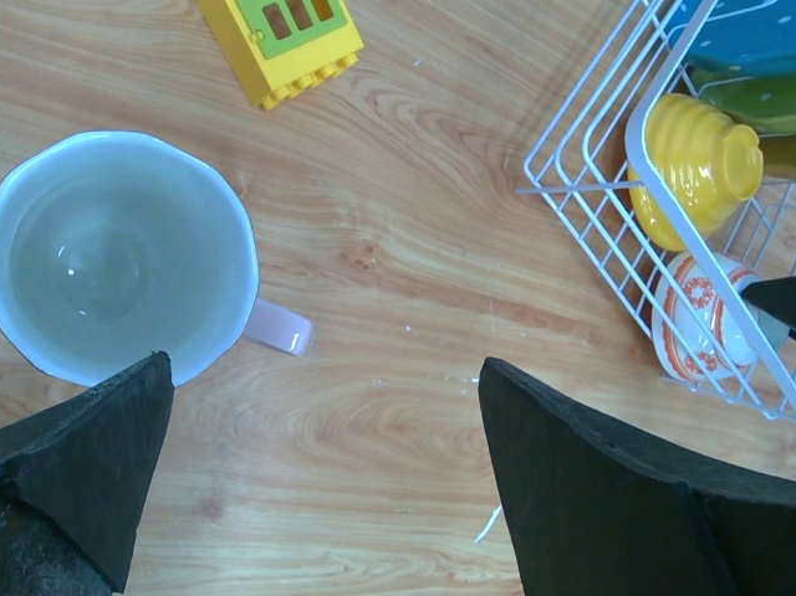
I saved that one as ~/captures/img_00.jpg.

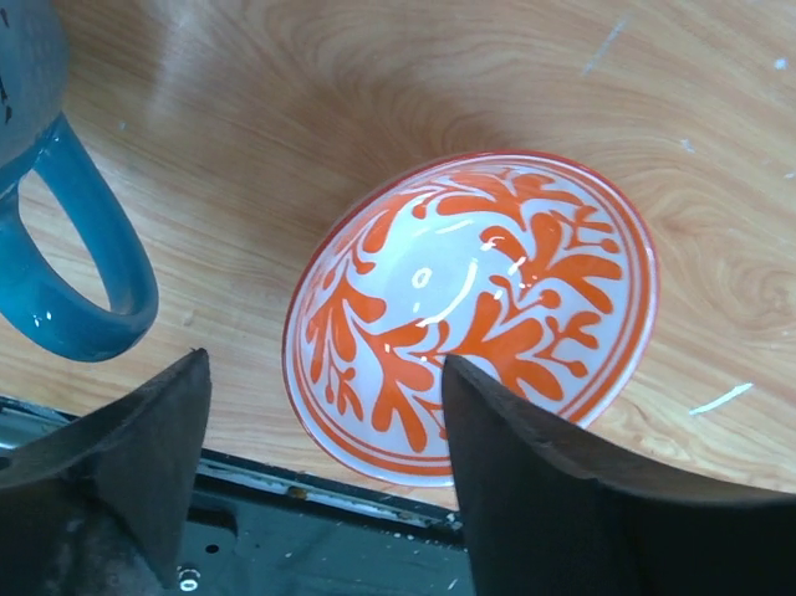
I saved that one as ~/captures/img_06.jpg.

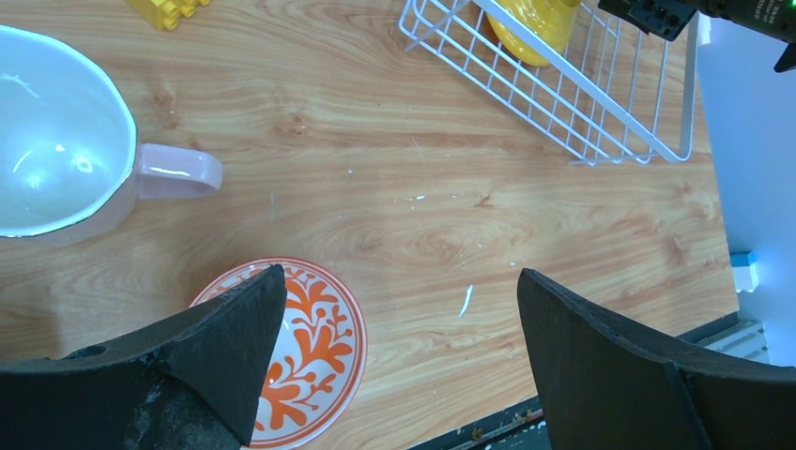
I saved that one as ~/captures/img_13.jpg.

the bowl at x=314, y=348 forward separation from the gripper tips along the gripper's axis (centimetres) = 3.4
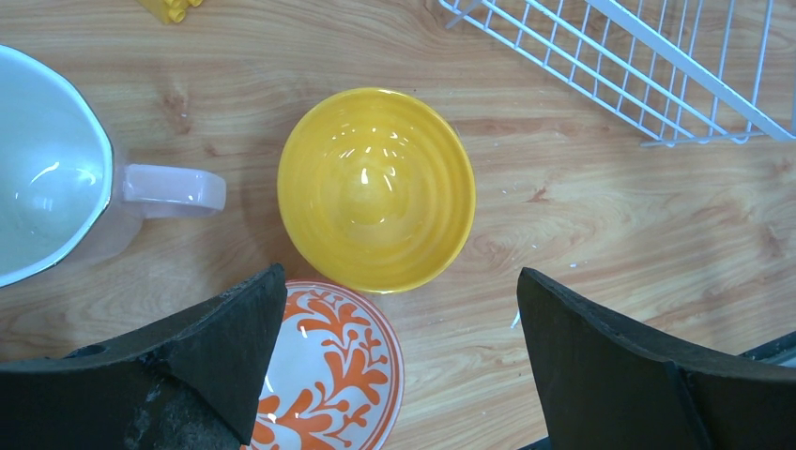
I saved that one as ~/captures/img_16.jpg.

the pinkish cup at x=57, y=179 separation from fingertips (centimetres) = 20.4
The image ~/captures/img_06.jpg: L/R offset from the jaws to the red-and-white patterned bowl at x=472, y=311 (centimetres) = right 5.5
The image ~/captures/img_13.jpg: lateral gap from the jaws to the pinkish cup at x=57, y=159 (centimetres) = left 20.5
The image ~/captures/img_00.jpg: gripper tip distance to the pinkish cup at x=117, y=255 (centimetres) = 15.8
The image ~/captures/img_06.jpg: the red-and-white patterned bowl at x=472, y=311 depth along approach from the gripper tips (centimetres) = 4.6
